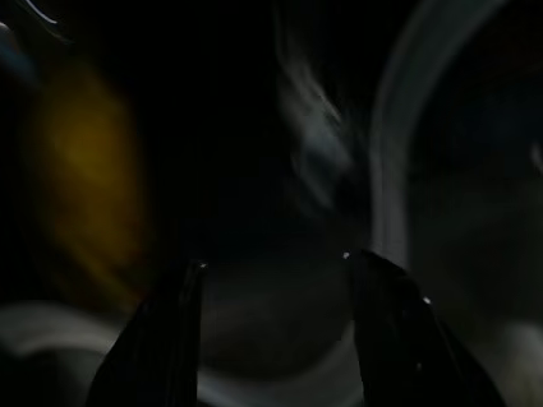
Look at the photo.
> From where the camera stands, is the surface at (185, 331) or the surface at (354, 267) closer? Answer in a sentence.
It's the surface at (185, 331).
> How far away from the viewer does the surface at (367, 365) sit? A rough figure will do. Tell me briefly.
10 cm or so.
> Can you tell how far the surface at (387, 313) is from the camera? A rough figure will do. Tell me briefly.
About 9 cm.
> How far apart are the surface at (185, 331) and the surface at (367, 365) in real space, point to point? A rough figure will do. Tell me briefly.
Approximately 4 cm.
